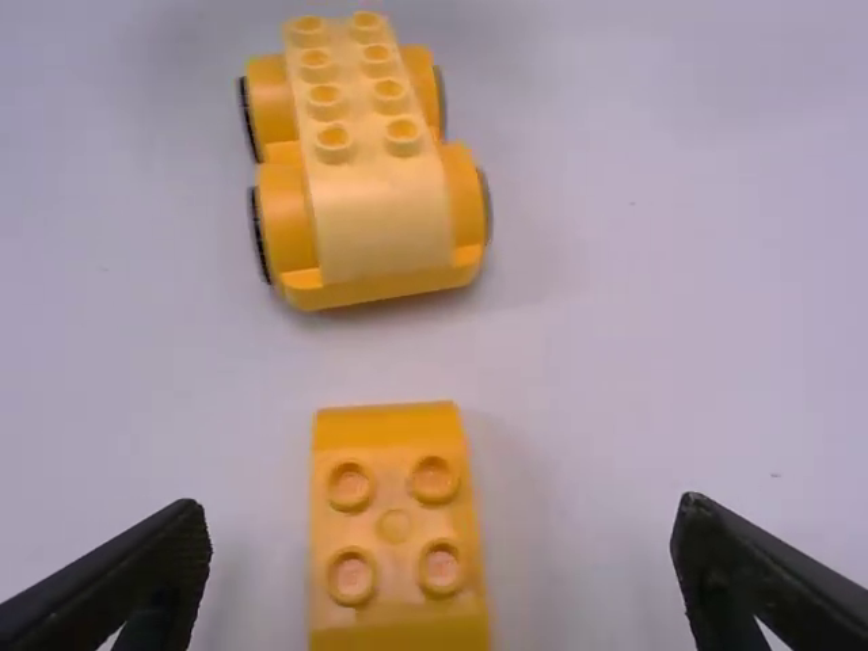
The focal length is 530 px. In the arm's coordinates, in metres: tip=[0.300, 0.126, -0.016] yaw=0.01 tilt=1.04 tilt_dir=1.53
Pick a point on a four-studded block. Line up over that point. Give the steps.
Four-studded block: at (396, 530)
Spot straight below the gripper: (438, 530)
Gap right in the image ≈ -0.008 m
Gap up in the image ≈ 0.000 m
Image right, in the arm's axes = (cos(yaw), sin(yaw)) = (cos(0.01), sin(0.01)) = (1.000, 0.010)
Image up, in the arm's axes = (-sin(yaw), cos(yaw)) = (-0.010, 1.000)
Move = gap right * image right + gap up * image up = -0.008 * (1.000, 0.010) + 0.000 * (-0.010, 1.000) = (-0.008, 0.000) m
Target = tip + move = (0.300, 0.126) + (-0.008, 0.000) = (0.292, 0.126) m
Distance to move = sqrt((-0.008)^2 + 0.000^2) = 0.008 m
Lined up to begin with (within 0.02 m)? 0.008 < 0.02, so yes
